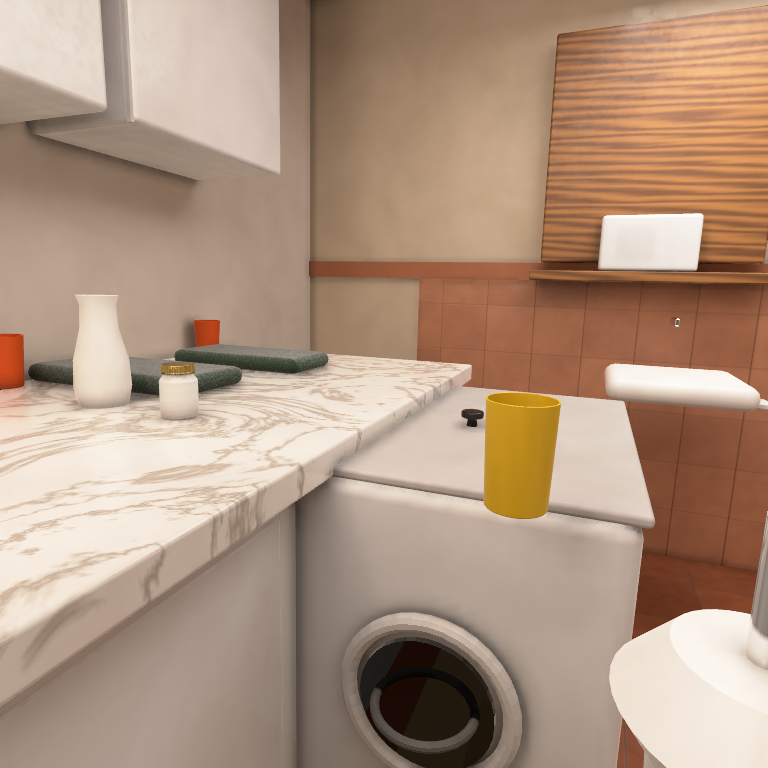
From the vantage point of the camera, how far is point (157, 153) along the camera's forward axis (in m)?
1.605

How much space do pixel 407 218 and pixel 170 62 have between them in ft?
4.685

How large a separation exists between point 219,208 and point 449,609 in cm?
183.7

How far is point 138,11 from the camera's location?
1.274 metres

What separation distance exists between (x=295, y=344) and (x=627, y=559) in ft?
7.335

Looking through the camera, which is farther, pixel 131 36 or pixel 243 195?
pixel 243 195

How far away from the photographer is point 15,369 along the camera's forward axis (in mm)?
1333

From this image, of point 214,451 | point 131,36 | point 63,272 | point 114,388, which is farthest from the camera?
point 63,272

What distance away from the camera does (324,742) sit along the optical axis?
1030 mm

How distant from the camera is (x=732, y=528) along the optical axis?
7.631ft

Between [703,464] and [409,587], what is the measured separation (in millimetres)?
1956

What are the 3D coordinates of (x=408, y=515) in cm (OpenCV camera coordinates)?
(4.1, 21.8, 88.8)

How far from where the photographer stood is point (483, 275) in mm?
2537

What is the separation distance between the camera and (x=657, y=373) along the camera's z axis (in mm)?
1870

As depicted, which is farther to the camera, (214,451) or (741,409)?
(741,409)

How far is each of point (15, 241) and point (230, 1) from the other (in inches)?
36.36

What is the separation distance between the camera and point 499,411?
634 mm

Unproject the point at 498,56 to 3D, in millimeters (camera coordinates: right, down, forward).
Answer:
(508, -1454, 2378)

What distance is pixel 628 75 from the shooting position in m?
2.138

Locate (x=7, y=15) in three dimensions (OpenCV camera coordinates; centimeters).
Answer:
(-70.6, -69.1, 100.3)

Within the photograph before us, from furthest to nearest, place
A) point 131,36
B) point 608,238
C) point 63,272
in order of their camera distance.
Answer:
point 608,238 → point 63,272 → point 131,36

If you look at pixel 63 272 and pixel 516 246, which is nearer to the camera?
pixel 63 272

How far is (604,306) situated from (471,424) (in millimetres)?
1443
